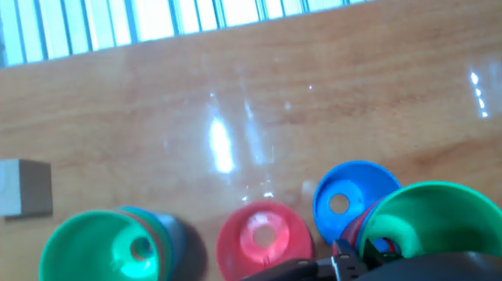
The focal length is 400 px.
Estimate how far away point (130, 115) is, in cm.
40.9
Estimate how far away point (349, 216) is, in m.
0.41
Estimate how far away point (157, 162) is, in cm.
40.6
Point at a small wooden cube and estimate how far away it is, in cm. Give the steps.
Pixel: (26, 192)
Edge pixels: (26, 160), (26, 215)
Span in the image = 215 - 160 = 55 px
Actual span: about 5.0 cm
Distance = focal length * actual span / span in the image = 400 * 5.0 / 55 = 36.4 cm
